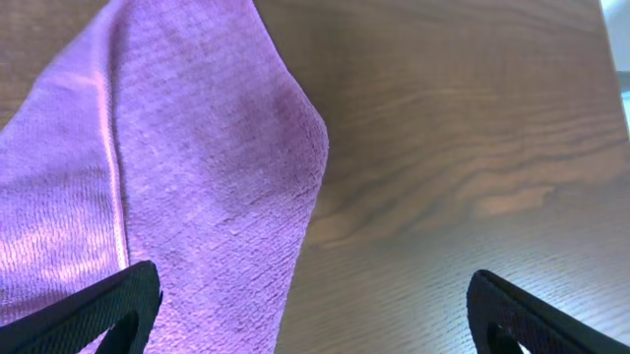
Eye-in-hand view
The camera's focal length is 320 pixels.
Q1. Test item: indicate whether the cloth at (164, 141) is located left or right of the gripper.
A1. left

Q2. If the hand keeps moving straight where it points, how far until the fingertips are level with the cloth, in inches?
A2. 5.1

